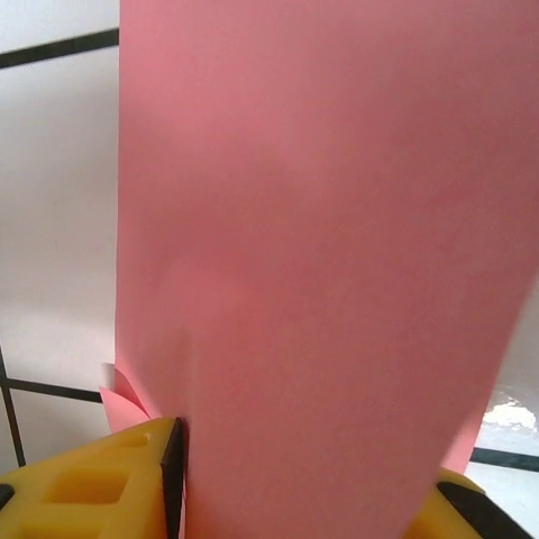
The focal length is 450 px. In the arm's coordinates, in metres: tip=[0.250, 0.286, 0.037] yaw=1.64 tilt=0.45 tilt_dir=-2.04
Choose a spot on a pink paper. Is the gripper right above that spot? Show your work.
Pink paper: at (345, 185)
Where the gripper would land: (254, 388)
Error right in the picture: about 0.021 m
Error up in the picture: about 0.051 m
Picture right, in the arm's axes = (cos(yaw), sin(yaw)) = (cos(1.64), sin(1.64)) = (-0.069, 0.998)
Picture up, in the arm's axes = (-sin(yaw), cos(yaw)) = (-0.998, -0.069)
Move = error right * picture right + error up * picture up = 0.021 * (-0.069, 0.998) + 0.051 * (-0.998, -0.069) = (-0.052, 0.017) m
New position = tip + move = (0.250, 0.286) + (-0.052, 0.017) = (0.198, 0.303) m
Distance to move = sqrt((-0.052)^2 + 0.017^2) = 0.055 m
Lined up (within 0.02 m)? 0.055 >= 0.02, so no
